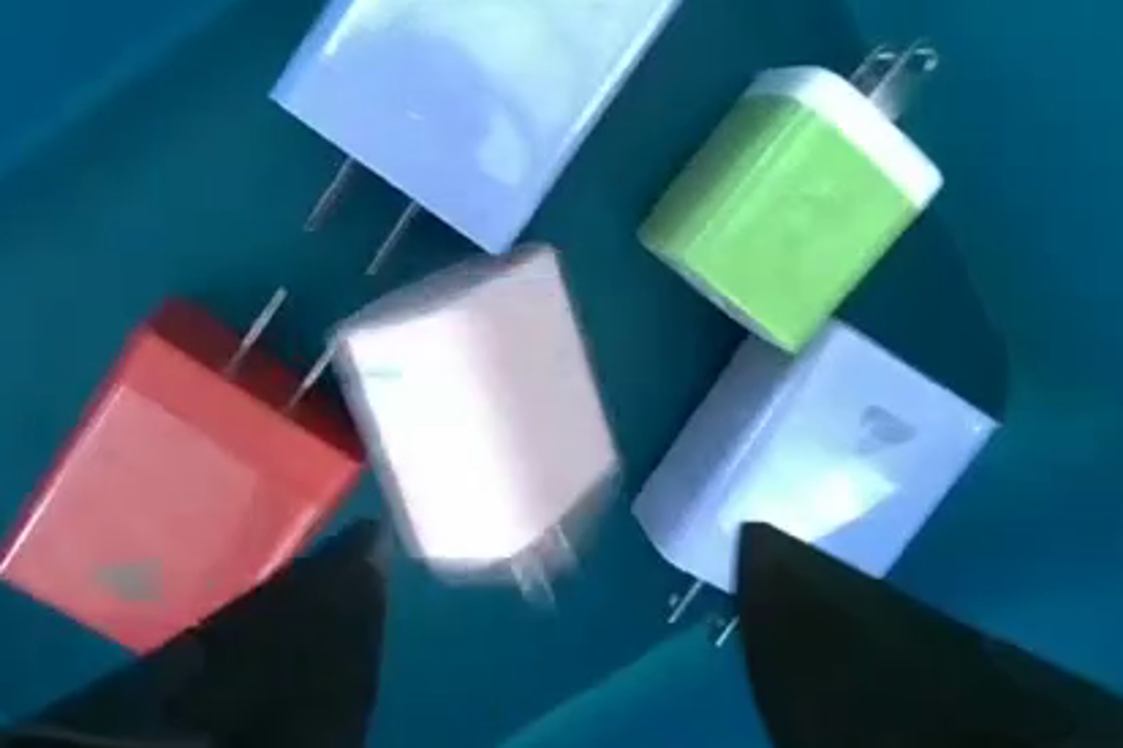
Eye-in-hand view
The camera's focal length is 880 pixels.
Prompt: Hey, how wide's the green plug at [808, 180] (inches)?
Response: 1.4 in

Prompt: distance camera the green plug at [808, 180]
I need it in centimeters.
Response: 15.0 cm

